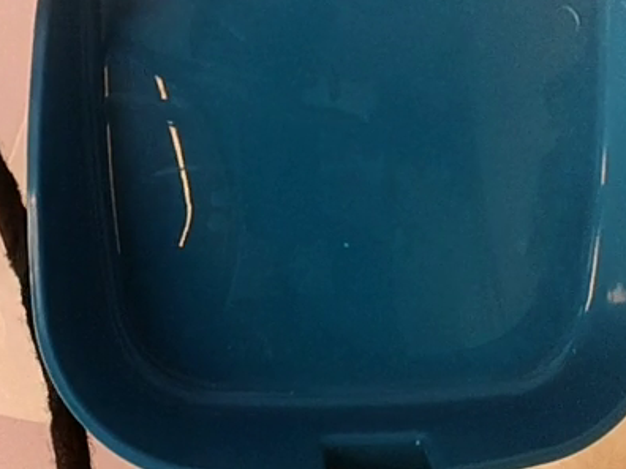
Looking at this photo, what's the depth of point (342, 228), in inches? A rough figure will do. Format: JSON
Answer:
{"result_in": 4}
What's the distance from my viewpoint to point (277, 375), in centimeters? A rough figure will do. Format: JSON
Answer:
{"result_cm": 10}
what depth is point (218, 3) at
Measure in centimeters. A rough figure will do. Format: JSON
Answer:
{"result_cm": 10}
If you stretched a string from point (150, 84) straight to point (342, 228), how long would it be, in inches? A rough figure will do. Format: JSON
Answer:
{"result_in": 2}
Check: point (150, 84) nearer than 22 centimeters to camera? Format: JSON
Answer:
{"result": true}
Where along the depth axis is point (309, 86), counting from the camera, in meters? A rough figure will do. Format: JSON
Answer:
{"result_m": 0.10}
